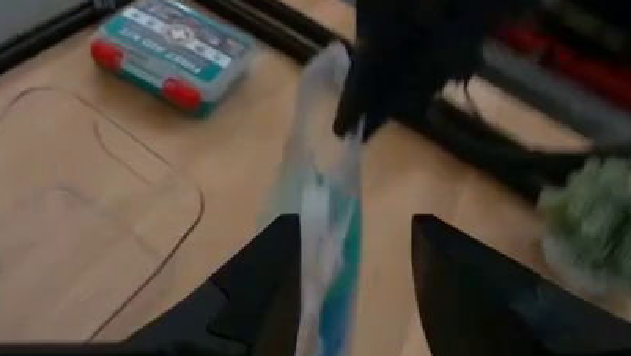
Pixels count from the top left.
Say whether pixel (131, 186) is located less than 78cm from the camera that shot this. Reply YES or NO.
YES
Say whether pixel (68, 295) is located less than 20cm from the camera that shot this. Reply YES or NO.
NO
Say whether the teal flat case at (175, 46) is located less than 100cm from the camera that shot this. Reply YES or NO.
YES
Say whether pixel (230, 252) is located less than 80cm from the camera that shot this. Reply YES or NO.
YES
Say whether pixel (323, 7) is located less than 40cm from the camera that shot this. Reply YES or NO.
NO
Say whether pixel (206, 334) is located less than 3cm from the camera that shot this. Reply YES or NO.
NO
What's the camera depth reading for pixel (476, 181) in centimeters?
about 62.9cm
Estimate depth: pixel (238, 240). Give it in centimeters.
about 47.9cm
